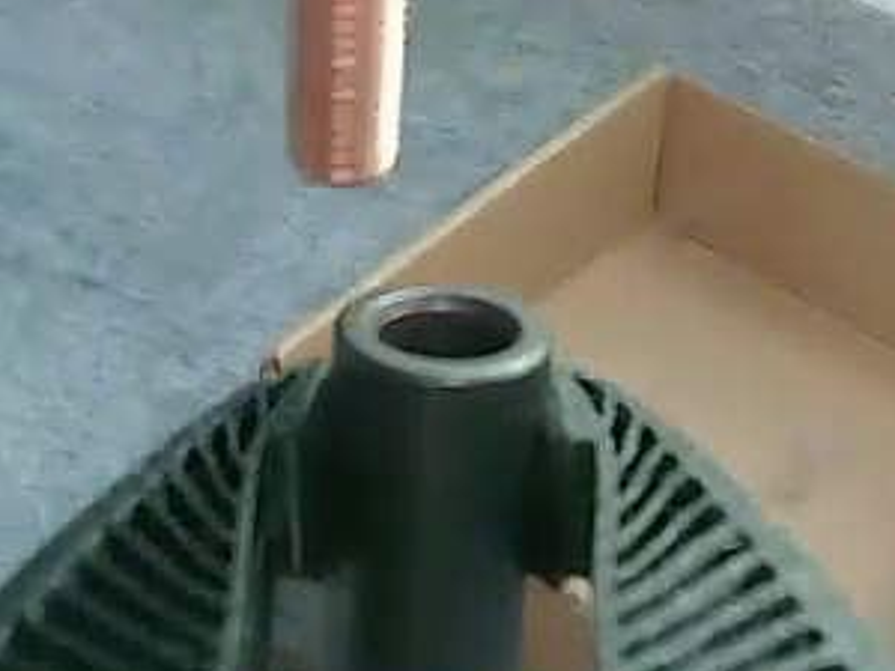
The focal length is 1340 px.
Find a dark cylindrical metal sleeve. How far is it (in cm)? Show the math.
Location: (431, 410)
Endpoints: (323, 509), (526, 509)
Size in pixels = 526 − 323 = 203 px
True size ≈ 1.7 cm
Depth = focal length × true size ÷ size in pixels = 1340 × 1.7 ÷ 203 = 11.2 cm
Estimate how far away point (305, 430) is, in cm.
11.4
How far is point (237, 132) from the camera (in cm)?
41.8
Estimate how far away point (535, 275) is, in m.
0.350
